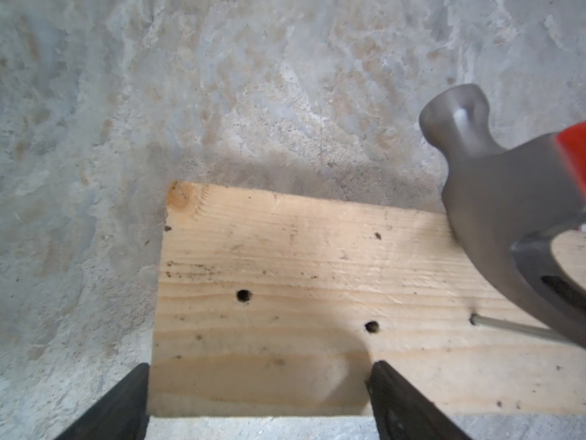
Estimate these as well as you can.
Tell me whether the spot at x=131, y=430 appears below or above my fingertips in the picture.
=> below
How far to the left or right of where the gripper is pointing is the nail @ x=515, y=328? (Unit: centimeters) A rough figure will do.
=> right by 11cm
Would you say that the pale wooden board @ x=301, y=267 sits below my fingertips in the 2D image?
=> no
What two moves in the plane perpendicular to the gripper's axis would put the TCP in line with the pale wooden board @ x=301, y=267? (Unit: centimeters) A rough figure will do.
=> right by 1cm / up by 3cm
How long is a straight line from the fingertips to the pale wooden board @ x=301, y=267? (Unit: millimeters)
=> around 40mm
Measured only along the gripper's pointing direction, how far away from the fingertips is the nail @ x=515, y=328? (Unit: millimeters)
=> around 11mm
